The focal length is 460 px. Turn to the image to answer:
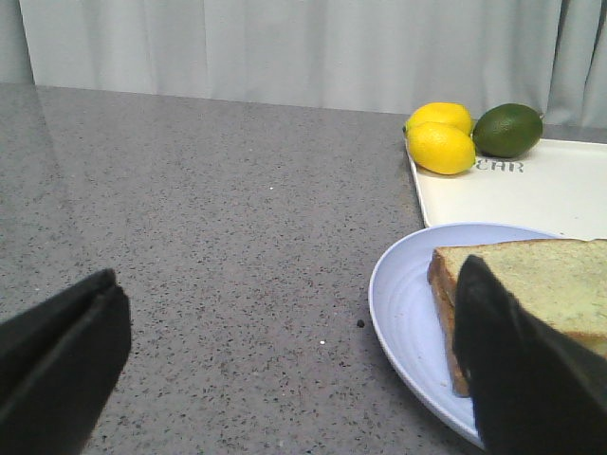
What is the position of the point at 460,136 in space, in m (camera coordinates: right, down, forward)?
(0.174, -0.079, 0.521)

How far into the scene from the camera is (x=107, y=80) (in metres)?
0.749

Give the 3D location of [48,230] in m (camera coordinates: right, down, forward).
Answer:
(-0.230, 0.022, 0.423)

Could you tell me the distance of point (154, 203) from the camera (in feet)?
1.543

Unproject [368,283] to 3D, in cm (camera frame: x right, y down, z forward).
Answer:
(5.2, 6.3, 37.8)

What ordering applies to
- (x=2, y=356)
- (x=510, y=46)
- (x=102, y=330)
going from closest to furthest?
(x=2, y=356) < (x=102, y=330) < (x=510, y=46)

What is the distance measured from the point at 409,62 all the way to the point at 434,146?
0.227m

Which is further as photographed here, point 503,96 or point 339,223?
point 503,96

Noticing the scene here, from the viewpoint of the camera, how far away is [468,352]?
0.096m

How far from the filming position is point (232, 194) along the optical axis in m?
0.492

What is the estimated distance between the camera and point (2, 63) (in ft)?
2.468

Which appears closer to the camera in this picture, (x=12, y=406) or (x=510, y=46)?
(x=12, y=406)

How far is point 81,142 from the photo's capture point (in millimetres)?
588

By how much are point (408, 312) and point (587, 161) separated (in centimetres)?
40.0

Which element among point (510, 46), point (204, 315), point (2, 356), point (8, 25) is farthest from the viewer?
point (8, 25)

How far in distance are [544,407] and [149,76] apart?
760 millimetres

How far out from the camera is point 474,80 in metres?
0.695

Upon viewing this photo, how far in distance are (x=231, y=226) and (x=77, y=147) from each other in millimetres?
266

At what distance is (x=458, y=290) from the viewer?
10.6 cm

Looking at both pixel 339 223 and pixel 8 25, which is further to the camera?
pixel 8 25

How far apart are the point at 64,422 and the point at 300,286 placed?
29.8cm

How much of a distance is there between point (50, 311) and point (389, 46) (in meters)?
0.676

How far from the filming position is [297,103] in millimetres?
739
